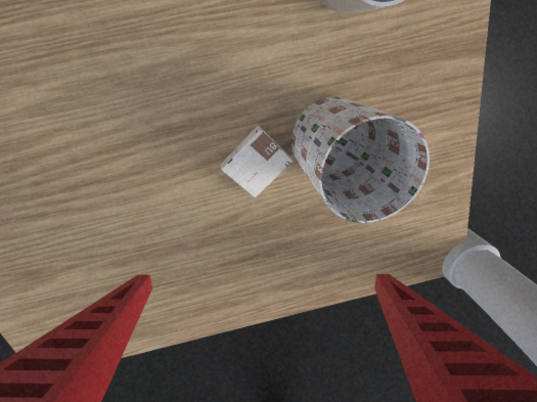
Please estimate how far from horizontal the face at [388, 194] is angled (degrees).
90 deg
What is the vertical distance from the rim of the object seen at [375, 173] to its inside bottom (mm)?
123 millimetres
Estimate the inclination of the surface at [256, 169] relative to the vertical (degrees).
90 deg
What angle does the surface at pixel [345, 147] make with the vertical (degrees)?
90 deg
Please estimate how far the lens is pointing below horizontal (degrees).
62 deg
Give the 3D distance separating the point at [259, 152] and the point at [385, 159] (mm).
150 millimetres
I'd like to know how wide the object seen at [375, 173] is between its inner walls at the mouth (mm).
102 millimetres
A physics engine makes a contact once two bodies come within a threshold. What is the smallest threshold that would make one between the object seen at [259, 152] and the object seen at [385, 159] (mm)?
6 millimetres
